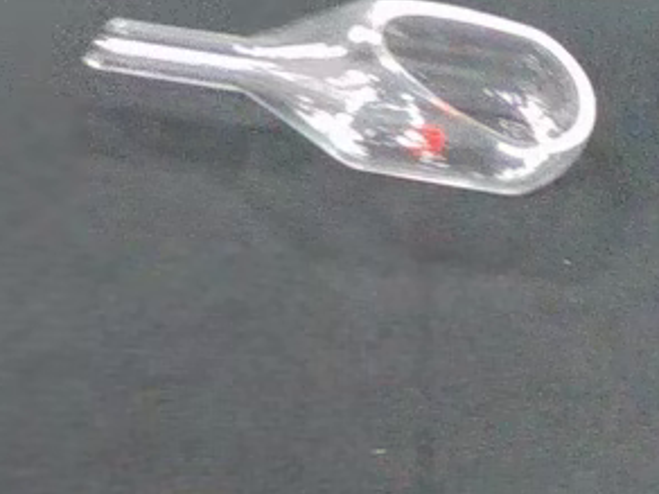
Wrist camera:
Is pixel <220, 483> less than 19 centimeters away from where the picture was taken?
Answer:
no
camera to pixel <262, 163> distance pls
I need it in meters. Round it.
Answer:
0.30 meters
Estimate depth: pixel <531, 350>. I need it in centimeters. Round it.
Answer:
27 centimeters
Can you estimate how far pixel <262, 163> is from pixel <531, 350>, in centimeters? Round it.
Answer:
7 centimeters
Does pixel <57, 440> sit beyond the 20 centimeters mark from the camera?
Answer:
yes
